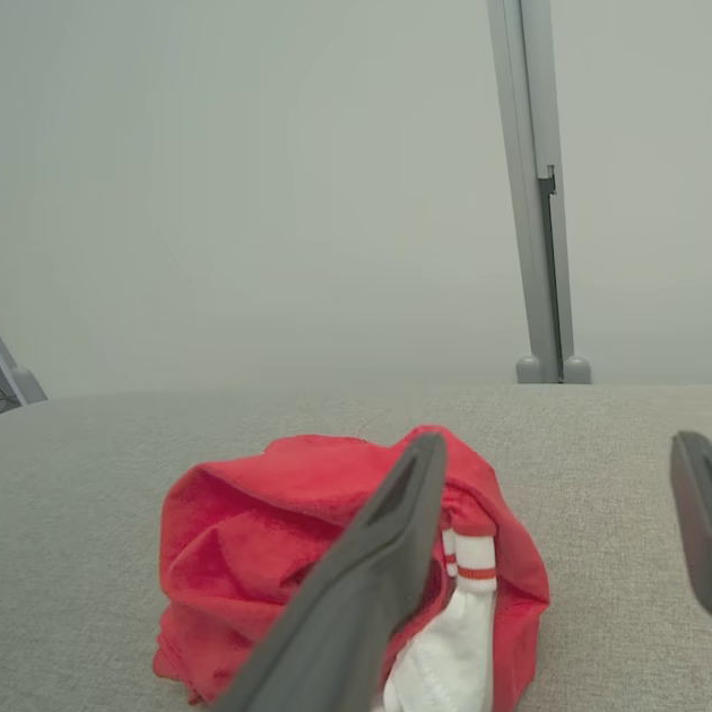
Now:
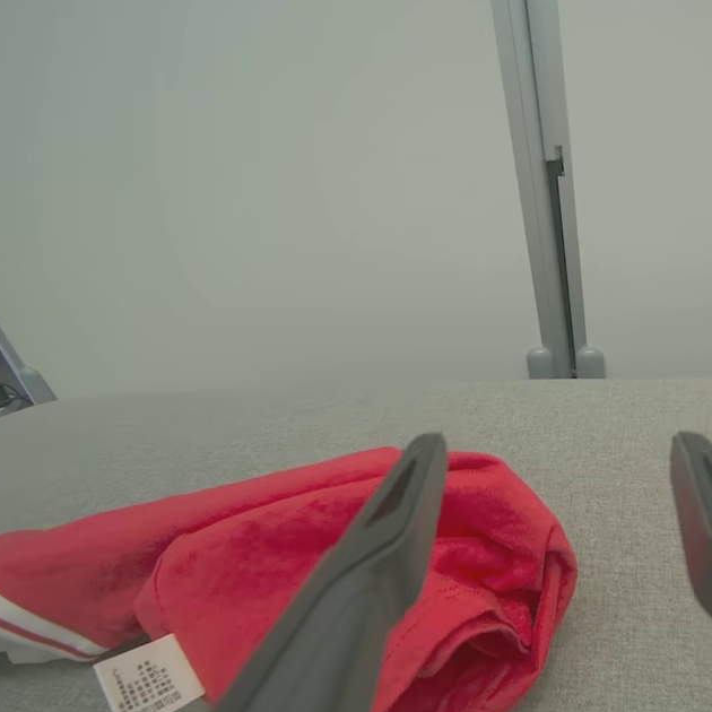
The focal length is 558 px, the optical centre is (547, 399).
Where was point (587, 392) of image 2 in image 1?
[575, 396]
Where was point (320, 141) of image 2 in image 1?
[322, 154]
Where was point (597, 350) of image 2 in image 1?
[584, 360]
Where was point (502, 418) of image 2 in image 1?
[496, 418]
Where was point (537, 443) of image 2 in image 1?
[529, 440]
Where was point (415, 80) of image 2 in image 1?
[416, 100]
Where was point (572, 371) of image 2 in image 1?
[559, 378]
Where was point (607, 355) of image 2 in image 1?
[594, 364]
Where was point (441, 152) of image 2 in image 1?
[439, 167]
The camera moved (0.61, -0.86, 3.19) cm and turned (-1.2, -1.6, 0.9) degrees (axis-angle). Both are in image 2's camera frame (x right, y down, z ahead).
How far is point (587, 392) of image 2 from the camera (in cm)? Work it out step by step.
In image 1: (575, 396)
Lens distortion: small
Corrected for the turn = (575, 396) rotated by (1.2, 1.6, -0.9) degrees = (591, 384)
Shift in y = 384 - 392 = -8 px, too small to triangulate
Estimated depth ~ 43.9 cm
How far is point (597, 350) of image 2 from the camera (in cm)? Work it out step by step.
In image 1: (584, 360)
Lens distortion: small
Corrected for the turn = (584, 360) rotated by (1.2, 1.6, -0.9) degrees = (599, 347)
Shift in y = 347 - 350 = -3 px, too small to triangulate
Estimated depth ~ 78.7 cm
